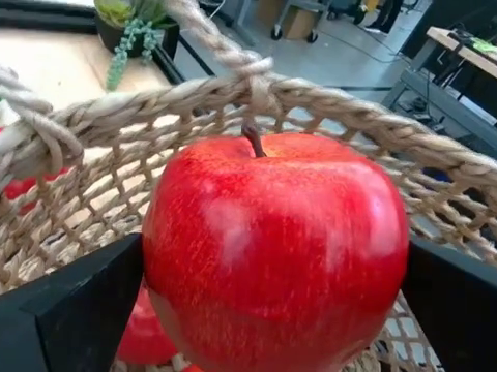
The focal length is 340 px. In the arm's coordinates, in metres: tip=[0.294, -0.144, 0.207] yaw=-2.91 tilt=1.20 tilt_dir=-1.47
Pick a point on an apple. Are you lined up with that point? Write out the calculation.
Apple: at (274, 243)
Where the gripper would land, going straight down: (266, 244)
Error right in the image ≈ -0.011 m (measured in the arm's xy plane; from this camera angle, the point appears right of the landing spot)
Error up in the image ≈ -0.022 m
Image right, in the arm's axes = (cos(yaw), sin(yaw)) = (cos(-2.91), sin(-2.91)) = (-0.973, -0.230)
Image up, in the arm's axes = (-sin(yaw), cos(yaw)) = (0.230, -0.973)
Move = error right · image right + error up · image up = -0.011 · (-0.973, -0.230) + (-0.022) · (0.230, -0.973) = (0.006, 0.024) m
Target = tip + move = (0.294, -0.144) + (0.006, 0.024) = (0.300, -0.120) m
Length of the move = √(0.006² + 0.024²) = 0.025 m
Lined up (within 0.02 m)? 0.025 ≥ 0.02, so no
